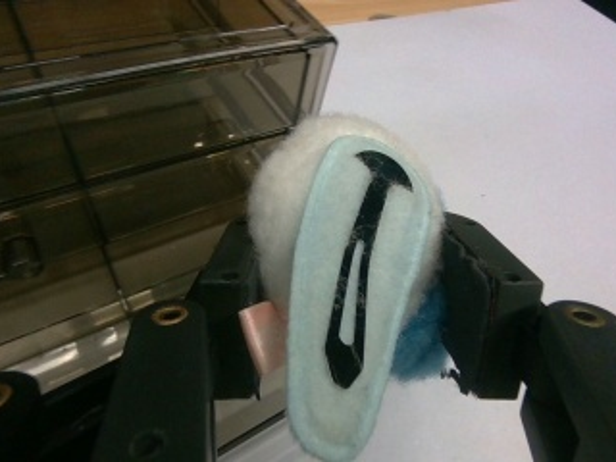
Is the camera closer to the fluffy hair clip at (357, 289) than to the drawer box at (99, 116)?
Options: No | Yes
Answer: Yes
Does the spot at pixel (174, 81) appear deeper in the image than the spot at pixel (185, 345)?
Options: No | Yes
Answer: Yes
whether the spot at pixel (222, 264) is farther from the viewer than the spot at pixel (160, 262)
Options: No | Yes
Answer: No
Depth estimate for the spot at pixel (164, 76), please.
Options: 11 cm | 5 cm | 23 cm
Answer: 11 cm
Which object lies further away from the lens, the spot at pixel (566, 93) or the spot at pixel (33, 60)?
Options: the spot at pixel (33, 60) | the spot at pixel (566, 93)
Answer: the spot at pixel (566, 93)
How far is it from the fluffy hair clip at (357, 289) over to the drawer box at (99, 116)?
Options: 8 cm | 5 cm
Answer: 8 cm
